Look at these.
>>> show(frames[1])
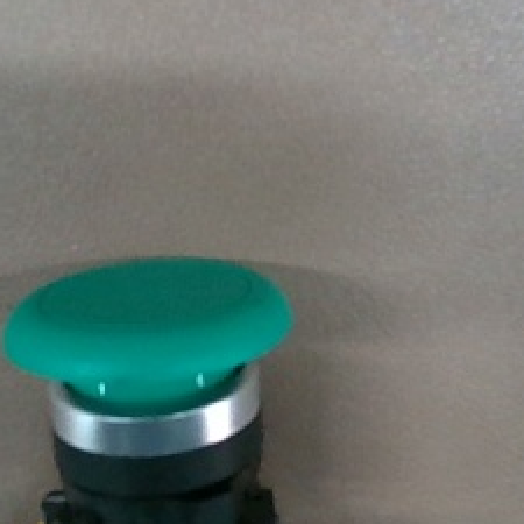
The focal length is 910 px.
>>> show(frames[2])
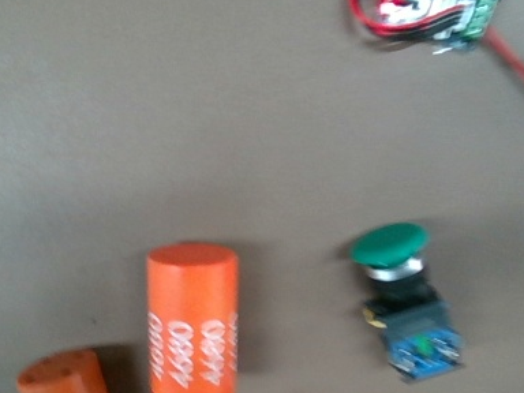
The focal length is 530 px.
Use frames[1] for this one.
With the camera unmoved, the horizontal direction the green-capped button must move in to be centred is right.
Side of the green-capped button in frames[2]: right.
